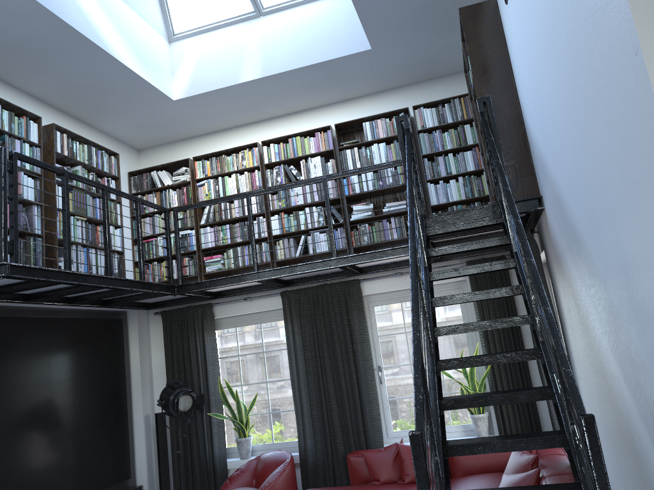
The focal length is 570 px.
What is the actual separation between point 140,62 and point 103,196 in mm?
1505

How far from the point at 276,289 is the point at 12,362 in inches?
108

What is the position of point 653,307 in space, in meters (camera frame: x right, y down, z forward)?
(1.09, 0.28, 1.88)

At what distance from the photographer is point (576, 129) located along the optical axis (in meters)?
2.52

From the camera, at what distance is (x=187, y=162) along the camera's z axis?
7002 mm

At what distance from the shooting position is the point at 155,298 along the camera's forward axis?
21.7 ft

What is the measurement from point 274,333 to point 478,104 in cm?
369

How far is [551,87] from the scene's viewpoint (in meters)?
2.90

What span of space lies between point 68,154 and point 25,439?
269 centimetres

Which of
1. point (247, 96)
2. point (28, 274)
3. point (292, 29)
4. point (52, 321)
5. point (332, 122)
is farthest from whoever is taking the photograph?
point (332, 122)

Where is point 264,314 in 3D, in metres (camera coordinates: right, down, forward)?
(-0.75, 1.10, 6.71)

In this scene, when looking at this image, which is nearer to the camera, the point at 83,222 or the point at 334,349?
the point at 83,222

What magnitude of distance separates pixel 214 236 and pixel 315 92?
2035 millimetres

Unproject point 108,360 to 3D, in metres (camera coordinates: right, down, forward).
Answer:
(-2.42, 1.53, 6.26)

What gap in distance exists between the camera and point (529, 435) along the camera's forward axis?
8.22 ft

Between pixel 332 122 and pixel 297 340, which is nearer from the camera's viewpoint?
pixel 297 340

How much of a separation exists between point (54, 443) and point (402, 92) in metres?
5.13

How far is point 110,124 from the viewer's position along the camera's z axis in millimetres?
6553

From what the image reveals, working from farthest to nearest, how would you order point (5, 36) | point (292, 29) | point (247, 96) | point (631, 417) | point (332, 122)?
1. point (332, 122)
2. point (247, 96)
3. point (292, 29)
4. point (5, 36)
5. point (631, 417)

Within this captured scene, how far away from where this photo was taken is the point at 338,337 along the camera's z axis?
20.3ft

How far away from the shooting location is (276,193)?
267 inches

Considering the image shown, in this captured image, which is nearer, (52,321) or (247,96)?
(52,321)

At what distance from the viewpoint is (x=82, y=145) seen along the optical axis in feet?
19.4
